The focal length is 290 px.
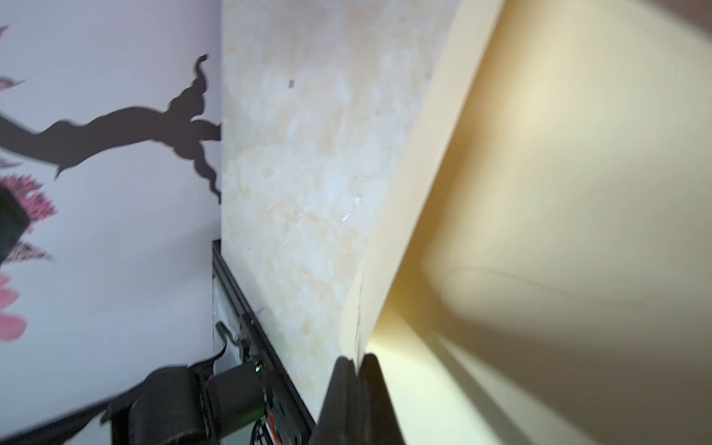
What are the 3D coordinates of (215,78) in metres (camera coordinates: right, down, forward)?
(-0.252, -0.241, 0.505)

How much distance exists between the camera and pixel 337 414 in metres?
0.071

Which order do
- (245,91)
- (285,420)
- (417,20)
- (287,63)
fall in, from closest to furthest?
(417,20) < (287,63) < (285,420) < (245,91)

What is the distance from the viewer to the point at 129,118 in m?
0.456

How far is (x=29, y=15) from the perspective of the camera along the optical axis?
358 millimetres

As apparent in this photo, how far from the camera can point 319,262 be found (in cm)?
26.5

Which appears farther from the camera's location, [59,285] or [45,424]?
[45,424]

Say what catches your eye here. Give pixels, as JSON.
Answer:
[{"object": "cream envelope", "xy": [577, 181]}]

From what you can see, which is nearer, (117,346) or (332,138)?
(332,138)

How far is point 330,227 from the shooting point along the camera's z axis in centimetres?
24.3

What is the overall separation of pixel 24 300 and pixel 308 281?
50.6 cm

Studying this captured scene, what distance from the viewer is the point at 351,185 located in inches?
8.49

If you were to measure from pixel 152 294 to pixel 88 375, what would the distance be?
172 mm

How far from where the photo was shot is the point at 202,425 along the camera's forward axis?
29.6cm

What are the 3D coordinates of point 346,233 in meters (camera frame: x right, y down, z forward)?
(-0.008, 0.007, 0.226)

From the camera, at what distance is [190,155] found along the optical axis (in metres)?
0.527

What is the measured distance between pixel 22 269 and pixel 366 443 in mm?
637

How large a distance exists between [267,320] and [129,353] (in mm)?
405
